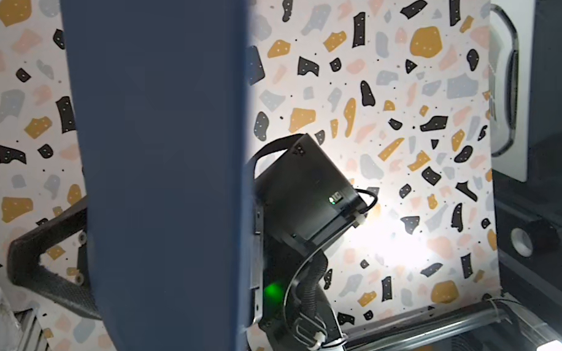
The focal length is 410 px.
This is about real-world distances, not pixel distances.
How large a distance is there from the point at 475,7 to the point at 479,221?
1.340 ft

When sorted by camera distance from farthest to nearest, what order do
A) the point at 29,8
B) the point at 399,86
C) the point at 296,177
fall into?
the point at 399,86
the point at 29,8
the point at 296,177

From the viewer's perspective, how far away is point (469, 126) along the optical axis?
0.853m

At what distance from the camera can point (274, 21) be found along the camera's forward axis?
65.3 cm

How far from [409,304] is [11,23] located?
90.3cm

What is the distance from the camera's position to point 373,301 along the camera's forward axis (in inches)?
36.24

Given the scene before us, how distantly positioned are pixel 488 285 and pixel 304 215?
87.2cm

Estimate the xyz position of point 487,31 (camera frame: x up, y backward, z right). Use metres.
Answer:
(0.241, -0.792, 0.356)

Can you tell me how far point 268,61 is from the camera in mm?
671

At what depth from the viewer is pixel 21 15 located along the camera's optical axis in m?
0.520

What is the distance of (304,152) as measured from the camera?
0.950 feet

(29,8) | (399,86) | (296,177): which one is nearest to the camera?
(296,177)

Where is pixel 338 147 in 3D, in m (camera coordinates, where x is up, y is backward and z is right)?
(0.047, -0.768, 0.095)

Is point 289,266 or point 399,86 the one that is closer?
point 289,266

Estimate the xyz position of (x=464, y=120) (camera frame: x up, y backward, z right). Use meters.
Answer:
(0.099, -0.843, 0.335)

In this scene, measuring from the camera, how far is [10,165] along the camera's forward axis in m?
0.579

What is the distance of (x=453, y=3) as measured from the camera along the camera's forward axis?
0.749 meters

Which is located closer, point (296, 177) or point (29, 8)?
point (296, 177)

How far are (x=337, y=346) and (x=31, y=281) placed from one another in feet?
0.968

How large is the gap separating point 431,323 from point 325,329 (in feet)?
2.274

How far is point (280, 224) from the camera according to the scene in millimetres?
294

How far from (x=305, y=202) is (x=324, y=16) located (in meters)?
0.472
